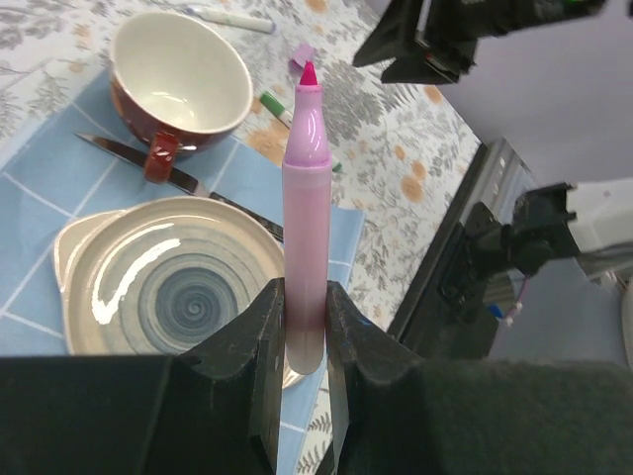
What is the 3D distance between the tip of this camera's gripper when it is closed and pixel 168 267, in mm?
202

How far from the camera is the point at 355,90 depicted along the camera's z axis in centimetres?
53.6

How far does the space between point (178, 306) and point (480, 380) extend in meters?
0.306

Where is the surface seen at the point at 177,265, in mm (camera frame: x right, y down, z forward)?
(-109, 20, 321)

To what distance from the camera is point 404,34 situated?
1.107 feet

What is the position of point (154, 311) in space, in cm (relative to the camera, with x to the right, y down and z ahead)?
(-12.0, 5.4, 30.0)

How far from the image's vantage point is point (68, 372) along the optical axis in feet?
0.109

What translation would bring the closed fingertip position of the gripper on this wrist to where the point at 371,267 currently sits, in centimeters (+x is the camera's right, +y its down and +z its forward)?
(7.4, 1.3, 30.0)

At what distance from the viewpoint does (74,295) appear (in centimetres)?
26.7

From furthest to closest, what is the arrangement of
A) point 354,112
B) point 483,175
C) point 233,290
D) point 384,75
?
point 483,175 → point 354,112 → point 384,75 → point 233,290

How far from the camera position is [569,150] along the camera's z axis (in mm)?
677

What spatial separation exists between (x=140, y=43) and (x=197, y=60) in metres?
0.050

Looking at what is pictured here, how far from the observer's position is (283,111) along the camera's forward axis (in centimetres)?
44.2

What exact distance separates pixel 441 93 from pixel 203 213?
55.1 cm

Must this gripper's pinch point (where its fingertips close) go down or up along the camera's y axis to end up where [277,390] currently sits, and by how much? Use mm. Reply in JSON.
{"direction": "down", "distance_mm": 19}

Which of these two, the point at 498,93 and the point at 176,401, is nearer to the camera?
the point at 176,401

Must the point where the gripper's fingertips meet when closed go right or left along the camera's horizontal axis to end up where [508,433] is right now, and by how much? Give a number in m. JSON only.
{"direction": "right", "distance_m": 0.017}

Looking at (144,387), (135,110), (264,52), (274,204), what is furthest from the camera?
(264,52)

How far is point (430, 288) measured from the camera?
49.0 centimetres

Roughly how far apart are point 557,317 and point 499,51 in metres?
0.441

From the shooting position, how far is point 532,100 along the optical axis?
25.51 inches

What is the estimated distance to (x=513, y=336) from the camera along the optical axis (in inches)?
21.77

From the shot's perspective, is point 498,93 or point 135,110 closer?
point 135,110

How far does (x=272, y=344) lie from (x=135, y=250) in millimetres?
254

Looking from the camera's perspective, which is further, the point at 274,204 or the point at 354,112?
the point at 354,112

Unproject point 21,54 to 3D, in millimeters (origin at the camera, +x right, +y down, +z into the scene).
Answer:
(-238, -154, 318)

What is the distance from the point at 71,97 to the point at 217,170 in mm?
136
